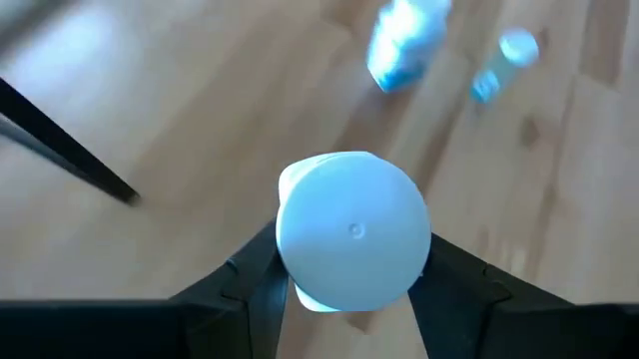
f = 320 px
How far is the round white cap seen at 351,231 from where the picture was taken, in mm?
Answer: 80 millimeters
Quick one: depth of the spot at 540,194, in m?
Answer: 0.27 meters
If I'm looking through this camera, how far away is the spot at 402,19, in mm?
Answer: 238 millimeters
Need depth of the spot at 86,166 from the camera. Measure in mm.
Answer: 182 millimeters
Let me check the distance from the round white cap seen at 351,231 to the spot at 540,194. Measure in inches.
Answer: 10 inches
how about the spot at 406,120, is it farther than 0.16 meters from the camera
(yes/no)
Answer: Yes
